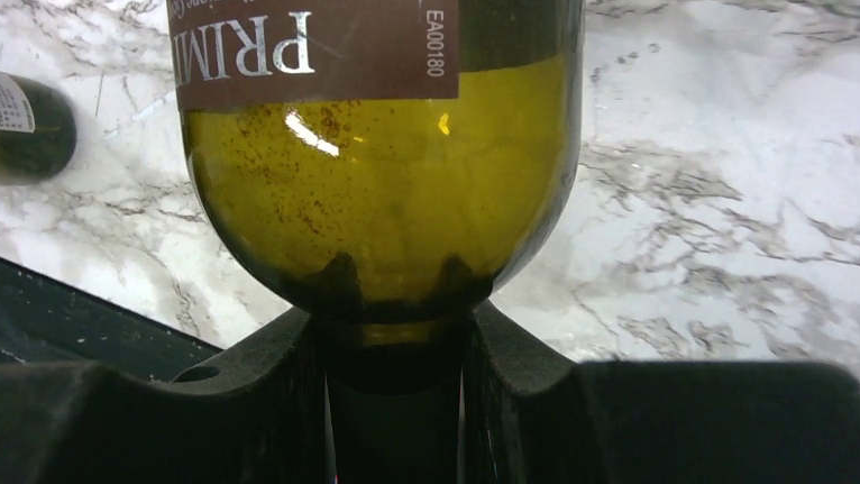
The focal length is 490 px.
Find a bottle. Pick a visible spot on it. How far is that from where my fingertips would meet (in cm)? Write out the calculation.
Where the fingertips would meet: pixel (402, 279), depth ≈ 14.9 cm
Bottle: pixel (8, 125), depth ≈ 28.7 cm
Ahead = object depth − fingertip depth = 28.7 − 14.9 = 13.8 cm
Right of the fingertips ≈ -24.0 cm
Down from the fingertips ≈ -7.4 cm
Straight-line distance = √(ahead² + right² + down²) = √(13.8² + (-24.0)² + (-7.4)²) = 28.7 cm
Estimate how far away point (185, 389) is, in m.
0.061
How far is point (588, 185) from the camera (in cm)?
29.4
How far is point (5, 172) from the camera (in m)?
0.301
